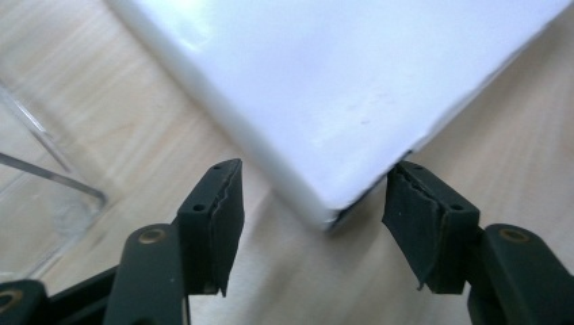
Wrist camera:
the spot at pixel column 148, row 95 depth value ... 15.0 cm
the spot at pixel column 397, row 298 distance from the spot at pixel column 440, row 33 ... 9.4 cm
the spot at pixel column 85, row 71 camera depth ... 16.1 cm
